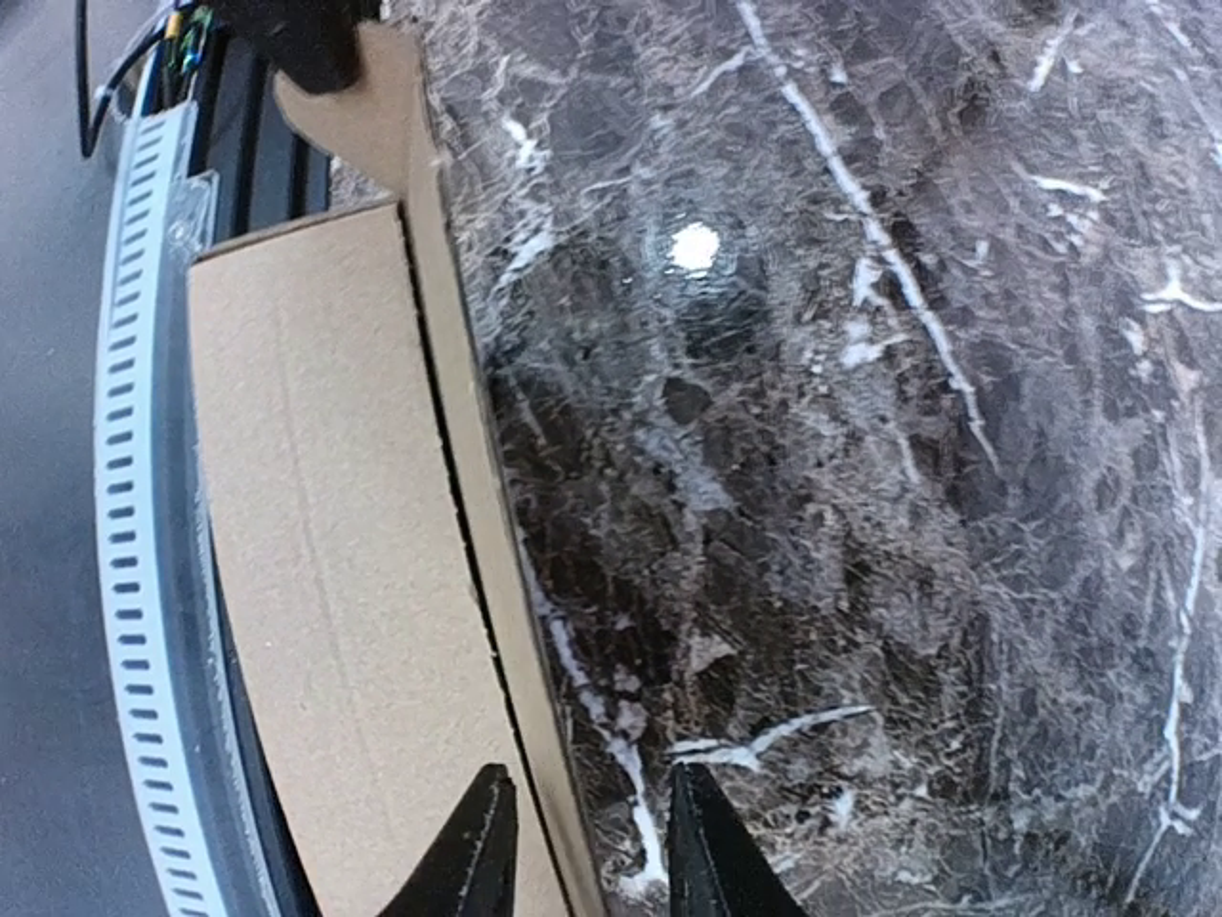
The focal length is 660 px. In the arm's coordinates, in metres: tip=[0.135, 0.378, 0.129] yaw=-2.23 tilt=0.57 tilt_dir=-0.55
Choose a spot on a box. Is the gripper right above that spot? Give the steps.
Box: at (392, 658)
Spot straight below the gripper: (622, 658)
Offset right in the image ≈ -0.035 m
Offset up in the image ≈ 0.020 m
Image right, in the arm's axes = (cos(yaw), sin(yaw)) = (cos(-2.23), sin(-2.23)) = (-0.612, -0.790)
Image up, in the arm's axes = (-sin(yaw), cos(yaw)) = (0.790, -0.612)
Move = offset right × image right + offset up × image up = -0.035 × (-0.612, -0.790) + 0.020 × (0.790, -0.612) = (0.037, 0.015) m
Target = tip + move = (0.135, 0.378) + (0.037, 0.015) = (0.172, 0.393) m
Distance to move = √(0.037² + 0.015²) = 0.040 m
Lined up (within 0.02 m)? 0.040 ≥ 0.02, so no
